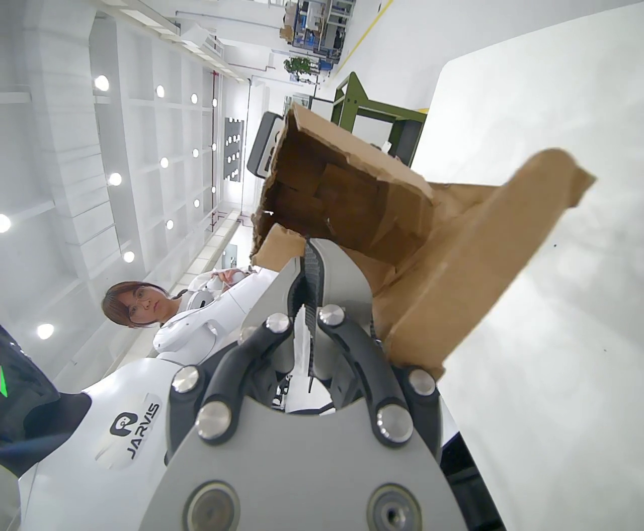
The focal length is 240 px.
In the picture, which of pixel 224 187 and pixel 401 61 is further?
pixel 224 187

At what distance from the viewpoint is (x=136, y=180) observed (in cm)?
435.9

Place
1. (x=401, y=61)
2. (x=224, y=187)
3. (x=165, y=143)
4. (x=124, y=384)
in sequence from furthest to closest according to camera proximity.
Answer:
(x=224, y=187), (x=165, y=143), (x=401, y=61), (x=124, y=384)

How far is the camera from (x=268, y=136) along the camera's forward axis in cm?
24.8

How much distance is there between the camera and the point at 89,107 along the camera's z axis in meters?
3.33

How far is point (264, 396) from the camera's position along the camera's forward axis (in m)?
0.08

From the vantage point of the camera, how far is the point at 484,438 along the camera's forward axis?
0.33 m

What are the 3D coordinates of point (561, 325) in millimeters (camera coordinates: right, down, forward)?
(281, 83, 254)

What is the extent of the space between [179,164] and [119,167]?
155.6 cm

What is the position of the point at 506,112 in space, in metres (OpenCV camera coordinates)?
(0.293, -0.219, 0.348)

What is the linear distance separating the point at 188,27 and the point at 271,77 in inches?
87.25

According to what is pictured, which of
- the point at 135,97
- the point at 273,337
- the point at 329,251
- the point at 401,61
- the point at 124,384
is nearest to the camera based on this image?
the point at 273,337

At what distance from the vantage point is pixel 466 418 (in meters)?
0.37

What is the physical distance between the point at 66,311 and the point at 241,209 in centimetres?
445.2

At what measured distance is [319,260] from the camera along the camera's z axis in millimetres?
103

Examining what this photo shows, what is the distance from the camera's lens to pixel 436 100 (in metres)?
0.53

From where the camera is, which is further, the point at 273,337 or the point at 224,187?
the point at 224,187

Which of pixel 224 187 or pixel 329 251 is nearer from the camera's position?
pixel 329 251

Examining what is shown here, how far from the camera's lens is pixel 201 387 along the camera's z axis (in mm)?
68

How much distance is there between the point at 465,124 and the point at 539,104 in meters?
0.15

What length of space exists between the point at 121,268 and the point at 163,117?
3.11 m

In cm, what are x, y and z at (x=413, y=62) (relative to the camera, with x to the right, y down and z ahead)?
(75.5, -149.4, 178.9)

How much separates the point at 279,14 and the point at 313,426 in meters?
5.67
